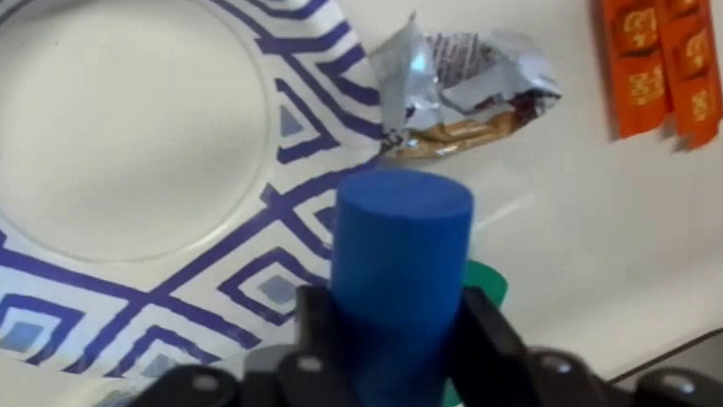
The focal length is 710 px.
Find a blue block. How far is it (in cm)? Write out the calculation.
Position in the image: (401, 248)
Opposite edges: (334, 303), (455, 317)
Span in the image = √((455 - 334)² + (317 - 303)²) = 122 px
Physical span ≈ 2.7 cm
Distance from the camera = focal length · physical span / span in the image = 710 · 2.7 / 122 = 15.7 cm
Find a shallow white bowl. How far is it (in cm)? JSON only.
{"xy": [108, 121], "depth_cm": 23.1}
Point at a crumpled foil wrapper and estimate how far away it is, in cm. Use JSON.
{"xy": [468, 87], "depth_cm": 23.6}
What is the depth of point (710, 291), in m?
0.353
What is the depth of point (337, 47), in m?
0.199
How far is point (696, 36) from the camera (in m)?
0.260
